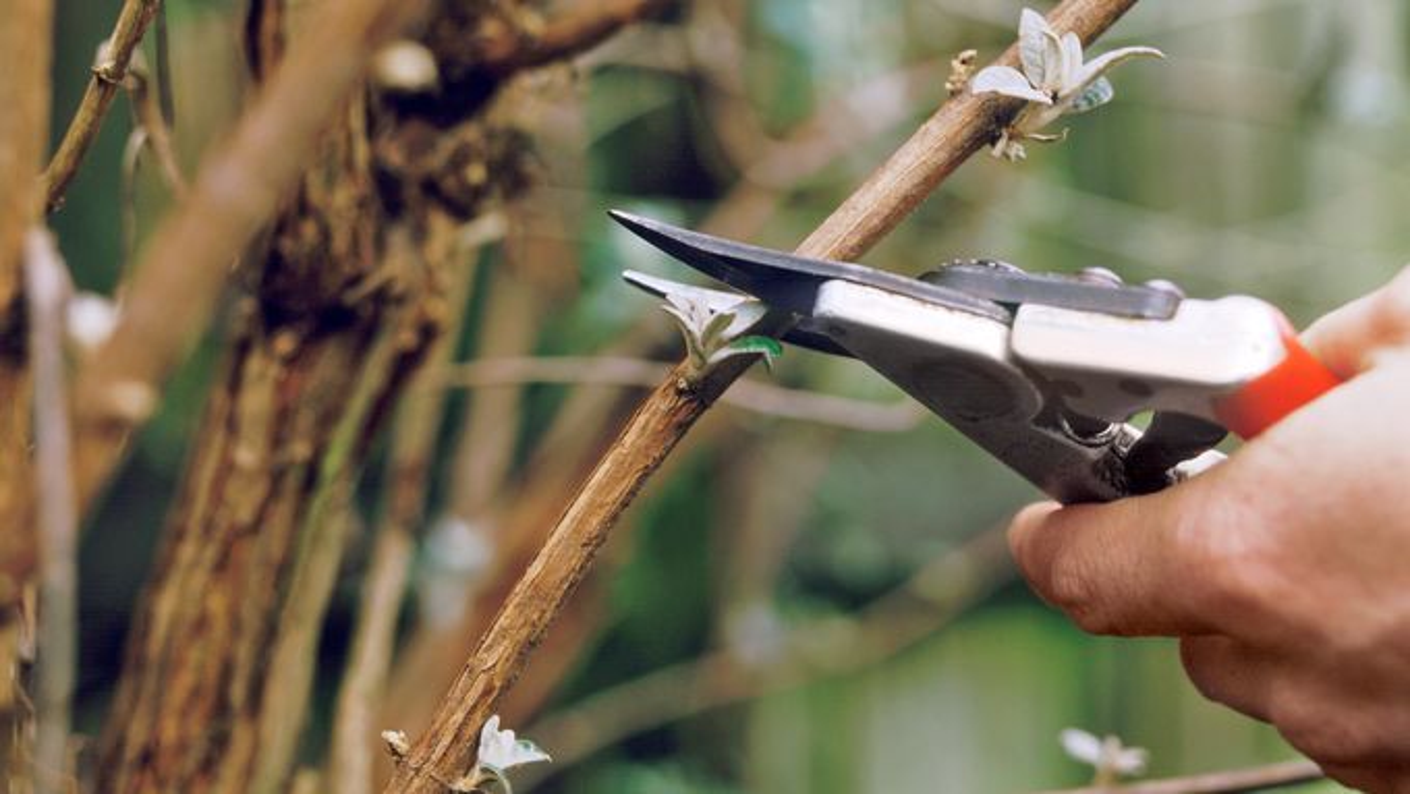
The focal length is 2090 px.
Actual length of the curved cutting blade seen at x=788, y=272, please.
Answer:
about 6.4 centimetres
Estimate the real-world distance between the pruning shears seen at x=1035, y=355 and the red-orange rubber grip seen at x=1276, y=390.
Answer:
about 3.9 centimetres
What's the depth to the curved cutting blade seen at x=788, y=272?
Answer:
about 32.2 centimetres
